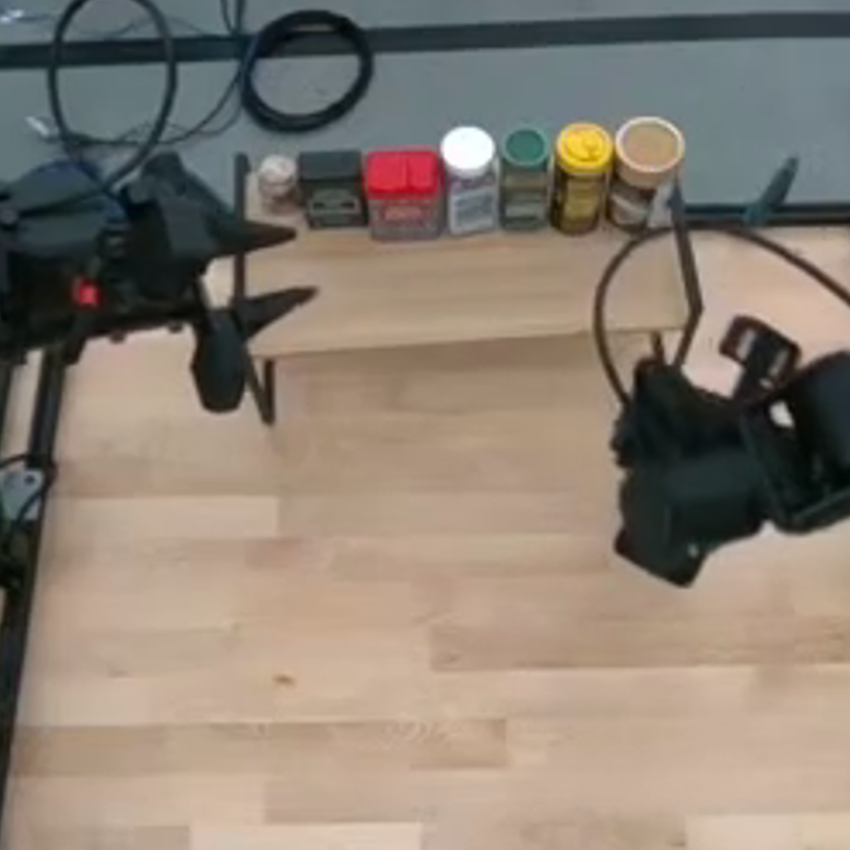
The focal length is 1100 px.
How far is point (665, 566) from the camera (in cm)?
72.7
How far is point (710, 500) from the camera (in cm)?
60.3
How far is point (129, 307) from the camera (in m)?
0.734
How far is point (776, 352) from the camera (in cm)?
73.7
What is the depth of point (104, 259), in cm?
73.5
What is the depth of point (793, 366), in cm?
74.2
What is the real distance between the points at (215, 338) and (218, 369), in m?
0.022
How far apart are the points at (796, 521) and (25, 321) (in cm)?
49.4
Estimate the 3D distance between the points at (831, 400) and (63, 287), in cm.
46.1
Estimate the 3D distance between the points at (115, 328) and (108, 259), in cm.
4.7
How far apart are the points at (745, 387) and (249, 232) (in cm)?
37.0
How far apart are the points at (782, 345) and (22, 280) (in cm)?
49.2
